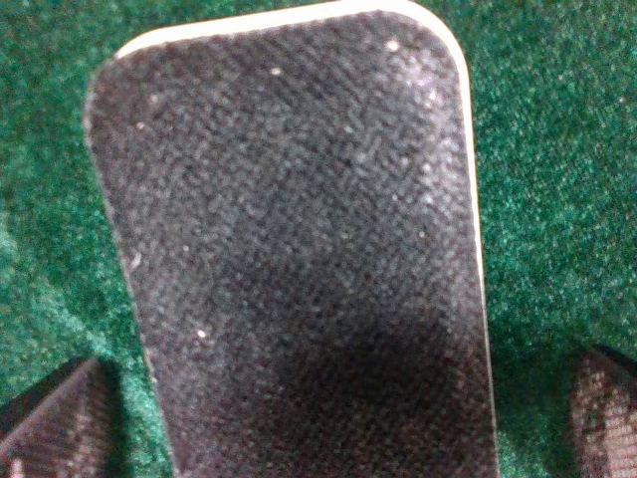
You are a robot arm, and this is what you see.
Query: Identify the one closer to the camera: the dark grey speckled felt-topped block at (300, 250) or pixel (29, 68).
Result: dark grey speckled felt-topped block at (300, 250)
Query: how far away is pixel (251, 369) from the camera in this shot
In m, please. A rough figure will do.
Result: 0.09
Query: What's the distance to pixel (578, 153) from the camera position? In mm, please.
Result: 117
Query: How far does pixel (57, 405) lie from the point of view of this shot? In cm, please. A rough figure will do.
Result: 9
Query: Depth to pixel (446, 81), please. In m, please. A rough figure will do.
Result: 0.08
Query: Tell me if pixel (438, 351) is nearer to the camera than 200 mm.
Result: Yes.
